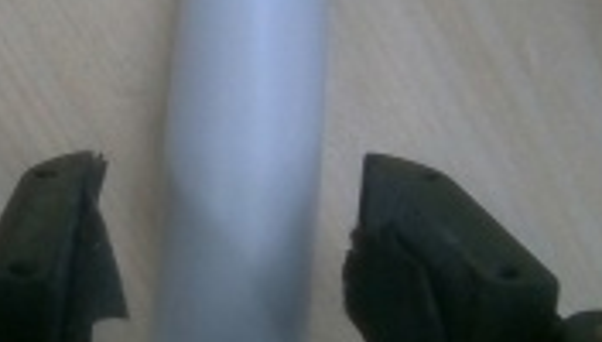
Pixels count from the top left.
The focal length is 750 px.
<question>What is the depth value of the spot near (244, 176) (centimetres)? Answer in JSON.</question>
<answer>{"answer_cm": 11.3}</answer>
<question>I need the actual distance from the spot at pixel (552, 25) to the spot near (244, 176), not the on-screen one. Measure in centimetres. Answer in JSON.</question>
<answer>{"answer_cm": 6.8}</answer>
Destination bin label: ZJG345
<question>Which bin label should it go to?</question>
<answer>ZJG345</answer>
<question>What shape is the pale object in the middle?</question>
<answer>Long and cylindrical</answer>
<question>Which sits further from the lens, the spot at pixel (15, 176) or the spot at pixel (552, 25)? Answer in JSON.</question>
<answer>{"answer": "spot at pixel (552, 25)"}</answer>
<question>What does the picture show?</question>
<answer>A blurry close-up of a smooth, pale bluish-grey cylindrical object between two dark gripper jaws, over a light wood-grain surface.</answer>
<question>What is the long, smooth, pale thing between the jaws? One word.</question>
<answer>Tube</answer>
